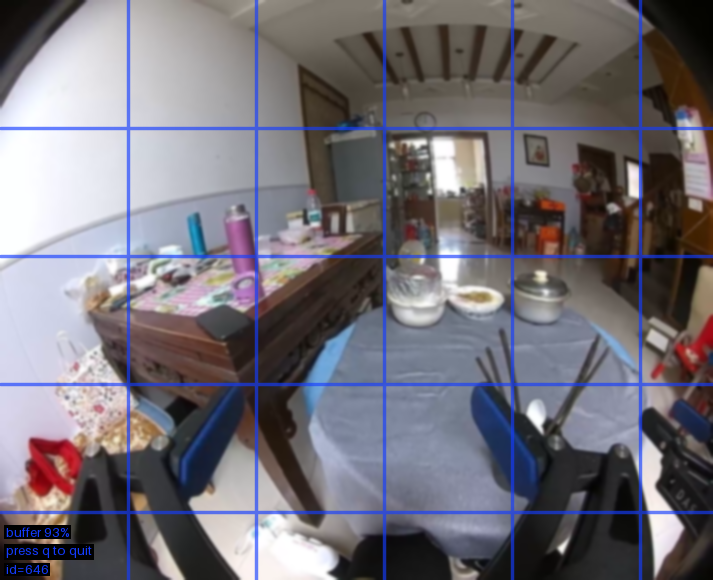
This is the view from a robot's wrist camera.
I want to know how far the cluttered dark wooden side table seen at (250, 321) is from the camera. 0.424 m.
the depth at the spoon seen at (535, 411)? 0.290 m.
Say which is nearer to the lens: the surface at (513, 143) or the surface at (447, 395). The surface at (447, 395).
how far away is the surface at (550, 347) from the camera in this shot 0.586 m.
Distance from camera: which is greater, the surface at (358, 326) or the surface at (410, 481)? The surface at (358, 326).
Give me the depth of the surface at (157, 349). 0.500 m.
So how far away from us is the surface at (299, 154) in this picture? 2.343 m.
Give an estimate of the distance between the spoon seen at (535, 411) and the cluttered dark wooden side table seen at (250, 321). 0.449 m.
